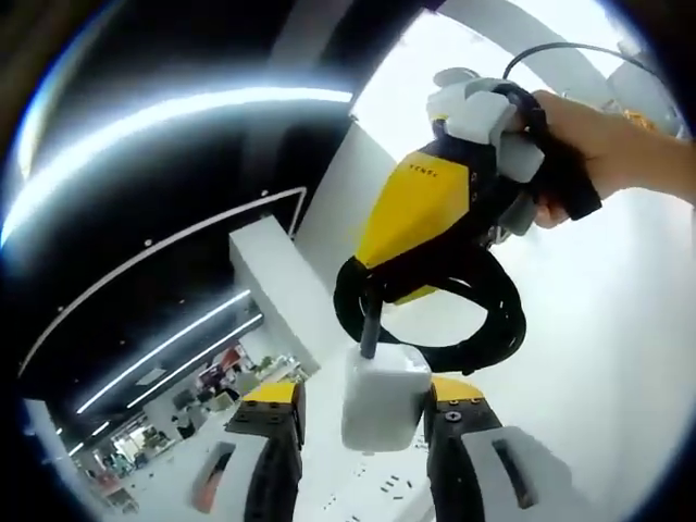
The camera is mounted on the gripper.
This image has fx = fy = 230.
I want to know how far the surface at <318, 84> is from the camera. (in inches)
Roughly 64 inches.
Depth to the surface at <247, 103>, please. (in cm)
Roughly 143 centimeters.
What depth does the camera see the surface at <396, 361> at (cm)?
Roughly 9 centimeters.
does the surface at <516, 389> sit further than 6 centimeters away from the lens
Yep.
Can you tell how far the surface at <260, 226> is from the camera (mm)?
Roughly 2920 millimeters.
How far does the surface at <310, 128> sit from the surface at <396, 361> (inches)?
Roughly 110 inches.
